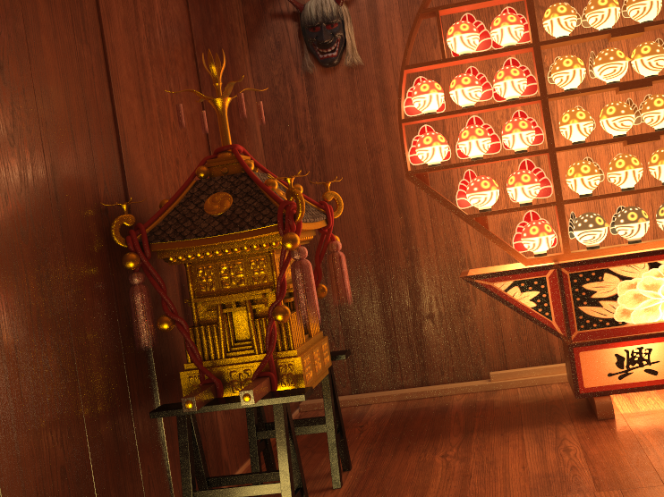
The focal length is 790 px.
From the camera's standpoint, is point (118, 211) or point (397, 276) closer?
point (118, 211)

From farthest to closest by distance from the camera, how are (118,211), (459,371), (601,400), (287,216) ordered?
(459,371) → (601,400) → (118,211) → (287,216)

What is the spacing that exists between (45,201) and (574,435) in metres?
2.00

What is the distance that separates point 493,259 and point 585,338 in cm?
88

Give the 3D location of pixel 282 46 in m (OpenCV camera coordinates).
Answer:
(-0.25, -1.03, 4.05)

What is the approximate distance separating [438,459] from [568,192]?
5.20ft

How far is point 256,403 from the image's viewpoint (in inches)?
87.8

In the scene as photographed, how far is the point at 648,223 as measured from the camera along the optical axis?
3.16m

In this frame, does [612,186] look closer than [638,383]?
No

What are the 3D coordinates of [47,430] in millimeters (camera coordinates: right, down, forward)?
(-679, 435, 1951)

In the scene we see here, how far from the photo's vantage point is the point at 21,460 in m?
1.83

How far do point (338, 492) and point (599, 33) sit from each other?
2.05 meters

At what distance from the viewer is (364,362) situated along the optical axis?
4053 mm

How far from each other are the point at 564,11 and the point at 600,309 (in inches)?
48.0

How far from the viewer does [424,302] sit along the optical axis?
3971 millimetres

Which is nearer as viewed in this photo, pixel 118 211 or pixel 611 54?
pixel 118 211

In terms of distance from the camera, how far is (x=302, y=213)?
7.33 feet

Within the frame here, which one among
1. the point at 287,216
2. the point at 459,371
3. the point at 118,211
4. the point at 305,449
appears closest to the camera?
the point at 287,216

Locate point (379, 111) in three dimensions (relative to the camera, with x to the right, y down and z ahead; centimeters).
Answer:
(24, -69, 396)

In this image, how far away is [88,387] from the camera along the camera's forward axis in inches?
84.7

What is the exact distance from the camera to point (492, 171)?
387 cm

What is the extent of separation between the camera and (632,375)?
306 cm

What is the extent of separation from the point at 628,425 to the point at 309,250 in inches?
71.3
